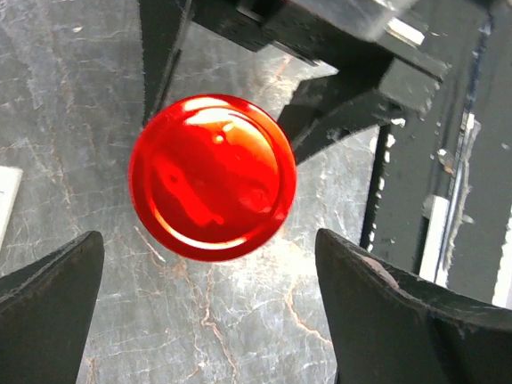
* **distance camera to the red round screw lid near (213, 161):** 140mm
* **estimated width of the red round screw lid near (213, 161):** 60mm
